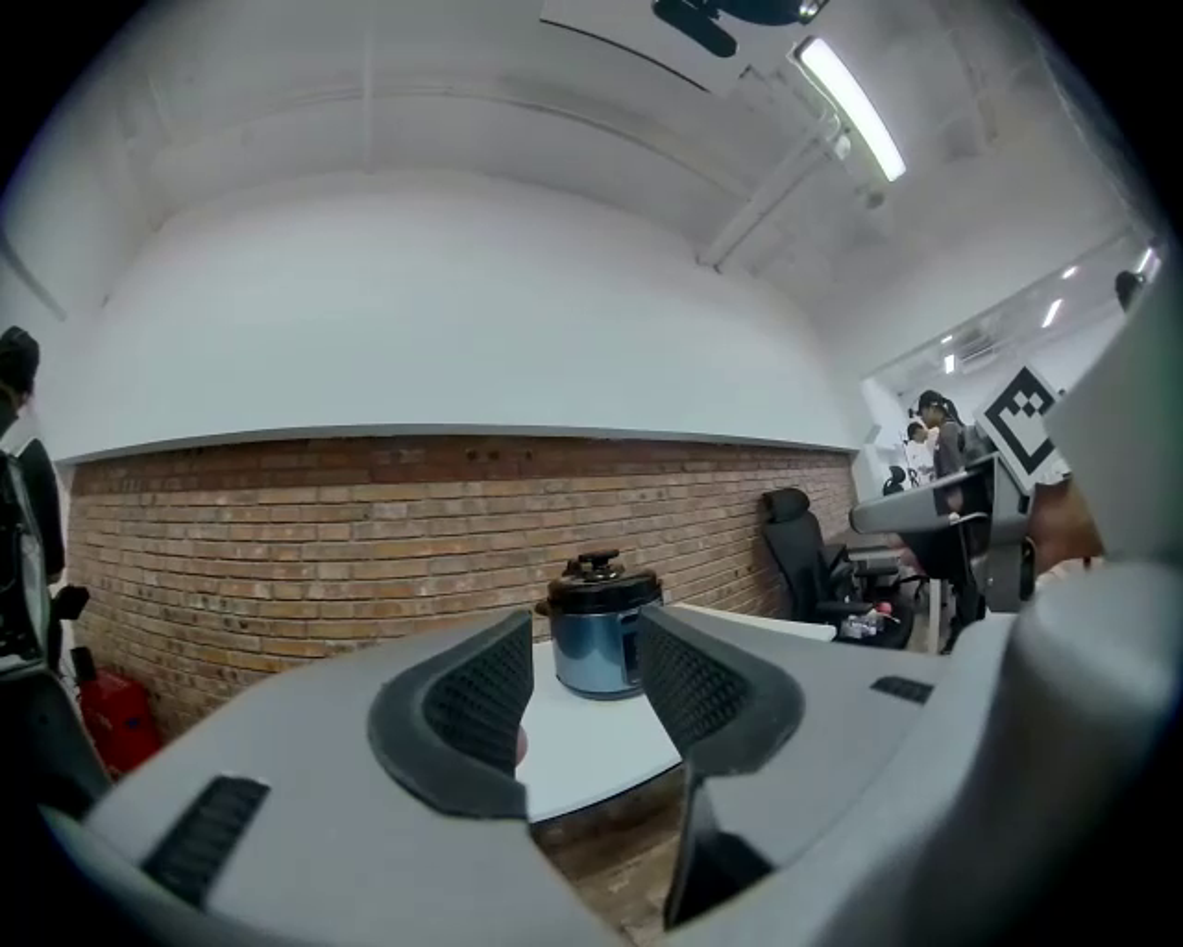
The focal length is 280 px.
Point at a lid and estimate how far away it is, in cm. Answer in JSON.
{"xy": [594, 587], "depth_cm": 49.0}
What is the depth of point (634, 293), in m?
1.249
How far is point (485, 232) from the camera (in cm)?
102.1
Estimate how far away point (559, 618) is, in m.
0.502
